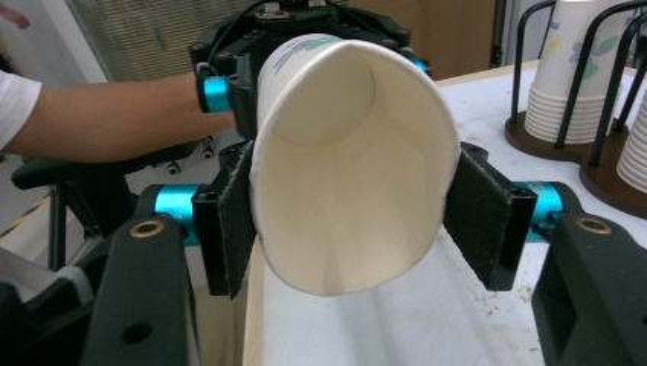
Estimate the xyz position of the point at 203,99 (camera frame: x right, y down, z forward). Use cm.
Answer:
(-5.1, -3.5, 14.1)

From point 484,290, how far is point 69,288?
0.223 m

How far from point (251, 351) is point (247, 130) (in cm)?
15.2

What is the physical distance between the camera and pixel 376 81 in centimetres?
13.4

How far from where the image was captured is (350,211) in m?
0.131

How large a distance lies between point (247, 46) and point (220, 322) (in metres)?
0.285

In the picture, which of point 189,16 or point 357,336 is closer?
point 357,336

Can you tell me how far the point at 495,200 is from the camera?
0.079 metres

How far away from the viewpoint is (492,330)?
0.194 m

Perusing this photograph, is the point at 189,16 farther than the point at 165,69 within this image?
No

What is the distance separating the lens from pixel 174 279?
0.056m

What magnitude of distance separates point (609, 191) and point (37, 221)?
1764mm

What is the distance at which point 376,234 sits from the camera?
0.117 meters

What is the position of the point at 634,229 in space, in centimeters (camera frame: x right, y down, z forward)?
(22.2, 3.4, 23.6)

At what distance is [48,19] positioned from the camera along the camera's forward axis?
1654 millimetres

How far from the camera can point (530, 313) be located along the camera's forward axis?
198 mm

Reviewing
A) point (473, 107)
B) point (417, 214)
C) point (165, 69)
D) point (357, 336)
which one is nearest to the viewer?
point (417, 214)

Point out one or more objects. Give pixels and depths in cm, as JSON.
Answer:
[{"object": "stacks", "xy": [563, 69], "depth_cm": 29.1}]
